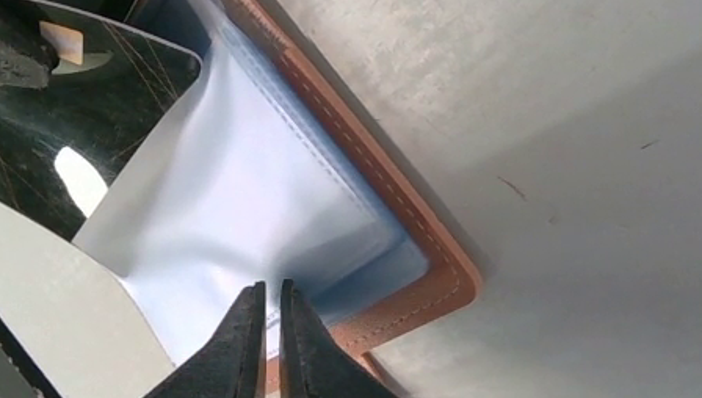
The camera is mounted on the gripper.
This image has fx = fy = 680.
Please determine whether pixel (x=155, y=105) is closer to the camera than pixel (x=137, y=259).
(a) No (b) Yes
(b) Yes
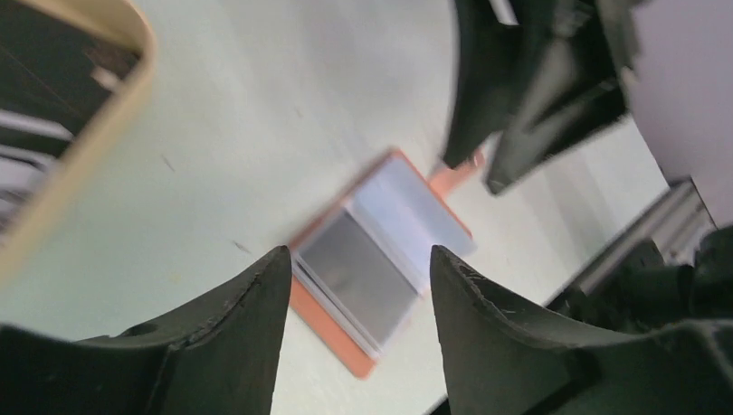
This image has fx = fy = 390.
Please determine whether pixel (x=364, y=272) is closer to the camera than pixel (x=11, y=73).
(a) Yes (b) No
(b) No
